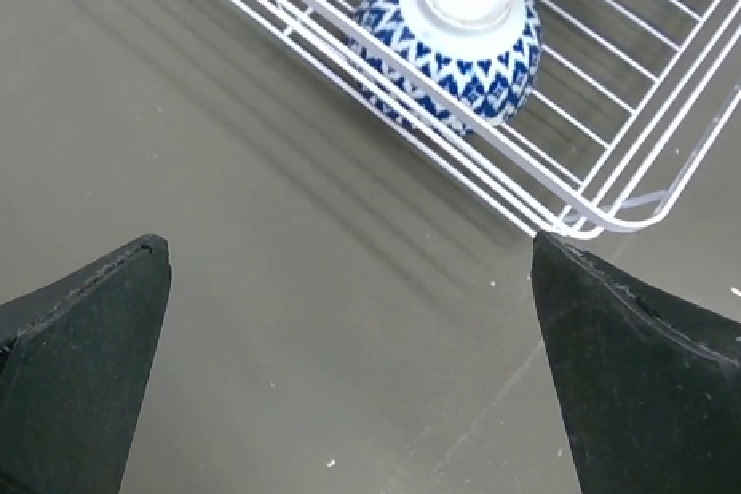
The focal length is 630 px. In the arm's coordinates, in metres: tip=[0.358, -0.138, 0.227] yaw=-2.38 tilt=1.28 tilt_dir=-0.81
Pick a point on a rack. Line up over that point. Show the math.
Rack: pixel (657, 43)
Going straight down, the gripper lands at: (348, 354)
Offset right in the image ≈ 0.204 m
Offset up in the image ≈ 0.199 m
Image right, in the arm's axes = (cos(yaw), sin(yaw)) = (cos(-2.38), sin(-2.38)) = (-0.724, -0.690)
Image up, in the arm's axes = (-sin(yaw), cos(yaw)) = (0.690, -0.724)
Move = offset right * image right + offset up * image up = 0.204 * (-0.724, -0.690) + 0.199 * (0.690, -0.724) = (-0.010, -0.285) m
Target = tip + move = (0.358, -0.138) + (-0.010, -0.285) = (0.348, -0.423) m
Distance to move = sqrt((-0.010)^2 + (-0.285)^2) = 0.285 m
Lined up before the move (within 0.02 m)? 0.285 >= 0.02, so no
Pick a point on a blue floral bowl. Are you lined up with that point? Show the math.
Blue floral bowl: pixel (447, 8)
Going straight down, the gripper lands at: (348, 354)
Offset right in the image ≈ 0.049 m
Offset up in the image ≈ 0.160 m
Image right, in the arm's axes = (cos(yaw), sin(yaw)) = (cos(-2.38), sin(-2.38)) = (-0.724, -0.690)
Image up, in the arm's axes = (-sin(yaw), cos(yaw)) = (0.690, -0.724)
Move = offset right * image right + offset up * image up = 0.049 * (-0.724, -0.690) + 0.160 * (0.690, -0.724) = (0.075, -0.150) m
Target = tip + move = (0.358, -0.138) + (0.075, -0.150) = (0.433, -0.288) m
Distance to move = sqrt(0.075^2 + (-0.150)^2) = 0.168 m
Lined up (within 0.02 m)? 0.168 >= 0.02, so no
